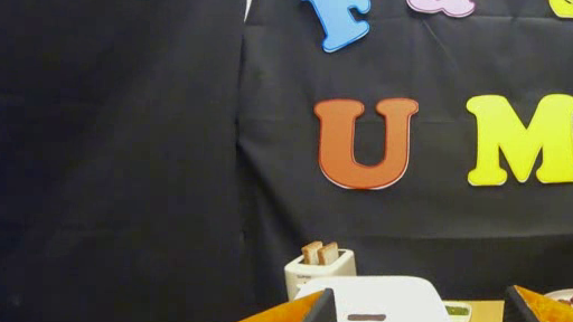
Of the surface at column 534, row 314 and the toaster at column 304, row 272, the one with the larger depth is the toaster at column 304, row 272.
From where the picture was taken, the surface at column 422, row 18 is about 97.2cm away.
Seen from the camera, the surface at column 444, row 79 lies at a depth of 93.2cm.
